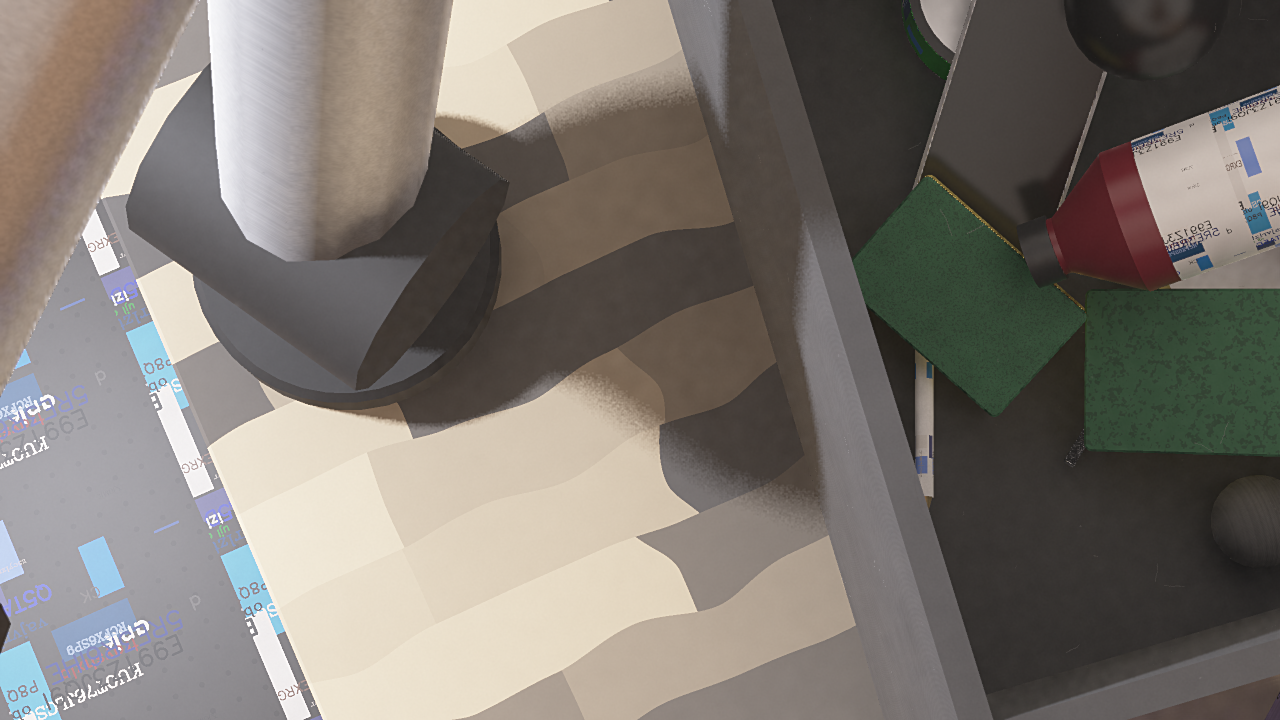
### In three-dimensional space, how far apart are point (1272,573) and point (1027,576)?
[A] 232 millimeters
[B] 936 millimeters
[C] 466 millimeters
[D] 115 millimeters
[D]

### Tell me the distance from the viewpoint to point (792,41).
[A] 1975 millimeters
[B] 1093 millimeters
[B]

### Which is closer: the sponge located at (963,296), point (39,580)?
[A] point (39,580)
[B] the sponge located at (963,296)
[B]

### Give me the depth of point (1272,573).
[A] 114 millimeters
[B] 1060 millimeters
[C] 505 millimeters
[D] 240 millimeters
[B]

### ok so point (212,553) and point (470,282), which one is further away from the camera in this shot
[A] point (470,282)
[B] point (212,553)
[B]

### depth of the bottle located at (1169,202)
[A] 593 millimeters
[B] 367 millimeters
[C] 1554 millimeters
[D] 960 millimeters
[D]

### For this image, determine the depth of point (1027,576).
[A] 558 millimeters
[B] 1058 millimeters
[B]

